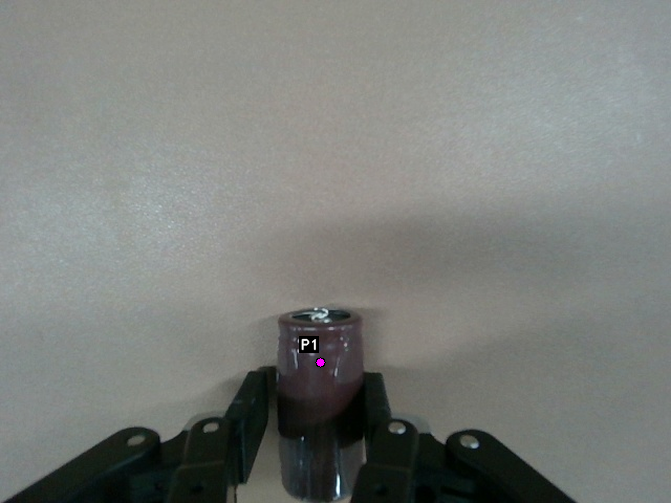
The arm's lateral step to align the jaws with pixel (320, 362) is 4 mm right.
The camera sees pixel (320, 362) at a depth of 137 mm.
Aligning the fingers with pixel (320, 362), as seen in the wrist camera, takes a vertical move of 29 mm up.
